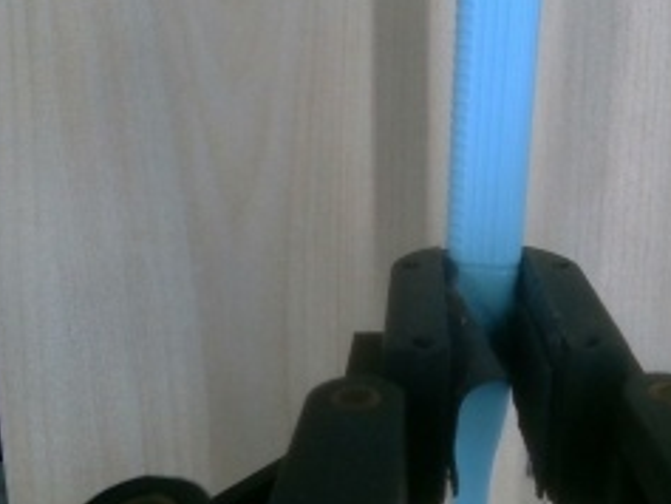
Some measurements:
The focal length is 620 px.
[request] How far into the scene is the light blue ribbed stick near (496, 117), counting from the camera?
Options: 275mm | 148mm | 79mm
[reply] 79mm
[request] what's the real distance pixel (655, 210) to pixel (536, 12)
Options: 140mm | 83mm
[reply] 83mm
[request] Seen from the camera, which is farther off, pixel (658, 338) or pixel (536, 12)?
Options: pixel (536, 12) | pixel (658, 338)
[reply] pixel (658, 338)
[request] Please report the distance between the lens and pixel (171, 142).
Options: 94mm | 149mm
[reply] 149mm
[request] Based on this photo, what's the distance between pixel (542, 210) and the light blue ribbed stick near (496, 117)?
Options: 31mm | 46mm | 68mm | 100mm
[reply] 68mm
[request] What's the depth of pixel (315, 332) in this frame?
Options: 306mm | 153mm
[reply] 153mm
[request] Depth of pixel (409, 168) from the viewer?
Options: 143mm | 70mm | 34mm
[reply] 143mm
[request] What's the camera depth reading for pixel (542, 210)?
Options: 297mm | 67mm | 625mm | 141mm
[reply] 141mm
